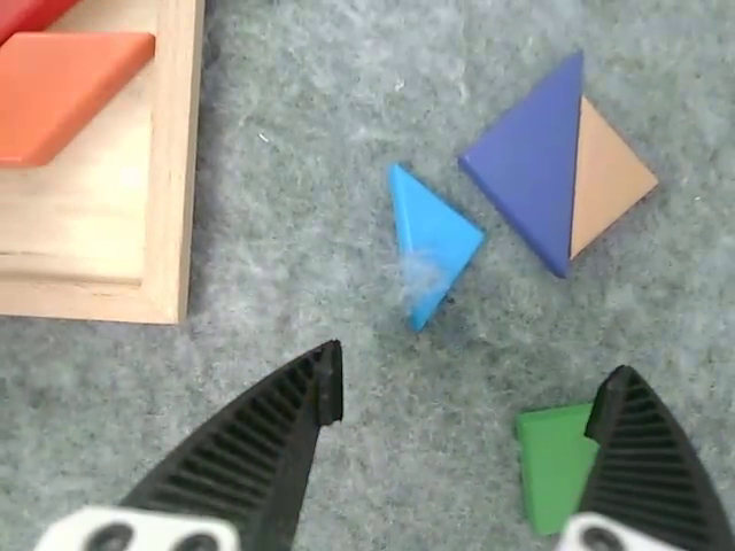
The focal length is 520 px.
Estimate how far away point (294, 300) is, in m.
0.153
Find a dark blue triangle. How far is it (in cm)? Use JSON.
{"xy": [534, 168], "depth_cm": 15.0}
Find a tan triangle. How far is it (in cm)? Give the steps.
Position in the image: (608, 178)
Opposite edges: (575, 177), (657, 183)
Apparent size = sqrt((657 - 575)**2 + (183 - 177)**2) = 82 px
Physical size ~ 2.5 cm
Depth = focal length * physical size / apparent size = 520 * 2.5 / 82 = 15.9 cm
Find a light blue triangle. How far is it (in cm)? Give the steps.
Position in the image: (430, 241)
Opposite edges: (398, 248), (485, 236)
Apparent size = sqrt((485 - 398)**2 + (248 - 236)**2) = 88 px
Physical size ~ 2.5 cm
Depth = focal length * physical size / apparent size = 520 * 2.5 / 88 = 14.8 cm
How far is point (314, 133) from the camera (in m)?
0.152
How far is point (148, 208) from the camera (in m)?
0.141
